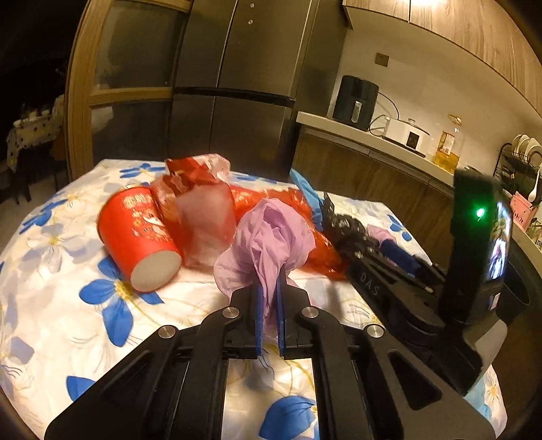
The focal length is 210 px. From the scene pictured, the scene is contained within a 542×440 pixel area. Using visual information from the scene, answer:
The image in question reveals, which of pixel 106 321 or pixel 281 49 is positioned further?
pixel 281 49

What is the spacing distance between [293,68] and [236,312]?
828 mm

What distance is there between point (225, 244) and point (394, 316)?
0.470ft

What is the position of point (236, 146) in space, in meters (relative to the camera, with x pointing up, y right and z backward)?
(0.333, -0.148, -0.883)

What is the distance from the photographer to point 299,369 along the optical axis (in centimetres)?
13.3

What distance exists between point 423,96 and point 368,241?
1.40 metres

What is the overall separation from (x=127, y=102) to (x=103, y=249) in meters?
1.03

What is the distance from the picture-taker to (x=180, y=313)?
0.15 metres

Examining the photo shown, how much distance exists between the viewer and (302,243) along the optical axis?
0.12 meters

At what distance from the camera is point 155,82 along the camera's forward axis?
2.910 feet

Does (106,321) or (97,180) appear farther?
(97,180)

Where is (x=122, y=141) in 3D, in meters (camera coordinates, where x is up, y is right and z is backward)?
(0.439, -0.809, -0.878)

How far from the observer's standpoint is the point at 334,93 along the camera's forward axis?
1.17 meters

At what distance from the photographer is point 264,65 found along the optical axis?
2.177 feet

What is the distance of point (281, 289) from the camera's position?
94 millimetres

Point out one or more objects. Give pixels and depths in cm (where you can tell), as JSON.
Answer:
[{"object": "clear wrapper", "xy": [203, 217]}, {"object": "red cup", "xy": [139, 234], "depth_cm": 14.4}, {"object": "purple glove", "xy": [268, 234], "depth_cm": 11.3}]

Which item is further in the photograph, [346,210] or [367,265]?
[346,210]

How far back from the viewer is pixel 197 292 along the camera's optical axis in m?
0.18
